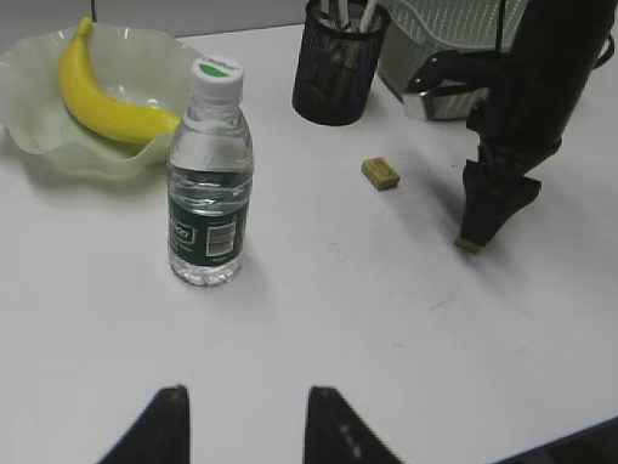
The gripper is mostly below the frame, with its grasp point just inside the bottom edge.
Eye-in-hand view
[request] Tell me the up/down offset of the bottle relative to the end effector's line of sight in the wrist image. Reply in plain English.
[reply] 0.3 cm up.
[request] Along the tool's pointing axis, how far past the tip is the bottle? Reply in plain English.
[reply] That'd be 27.6 cm.
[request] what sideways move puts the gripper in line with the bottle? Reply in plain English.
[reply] Maybe 1.9 cm left.
